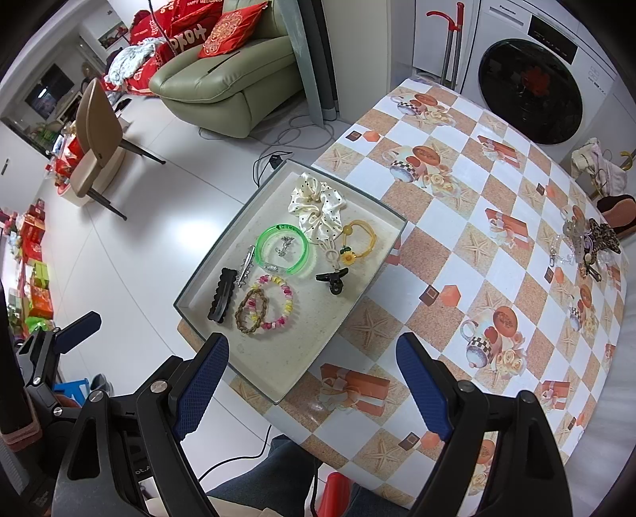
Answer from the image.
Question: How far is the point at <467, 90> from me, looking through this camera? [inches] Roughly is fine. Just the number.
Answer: 27

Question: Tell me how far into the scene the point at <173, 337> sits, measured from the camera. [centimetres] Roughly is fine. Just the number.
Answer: 97

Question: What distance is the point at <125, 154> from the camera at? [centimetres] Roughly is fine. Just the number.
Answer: 148

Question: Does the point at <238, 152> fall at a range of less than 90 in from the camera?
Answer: yes

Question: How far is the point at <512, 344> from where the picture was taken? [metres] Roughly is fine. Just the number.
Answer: 0.26

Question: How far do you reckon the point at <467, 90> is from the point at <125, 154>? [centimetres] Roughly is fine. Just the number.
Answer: 245

